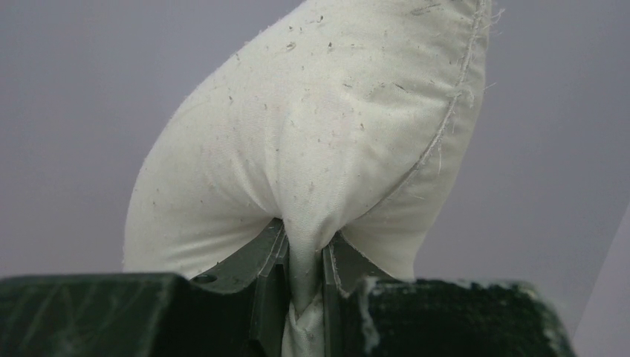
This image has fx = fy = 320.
[INFO] straight-line distance the pillow at (319,149) to point (94,300): 80 millimetres
[INFO] further back: point (386,89) or point (599,291): Point (599,291)
[INFO] range delta point (25,99) minus the pillow at (319,149): 228 millimetres
[INFO] point (447,223) camera range: 513 millimetres
[INFO] camera range to point (94,300): 32 millimetres
[INFO] more distant of point (124,175) / point (511,176): Point (511,176)
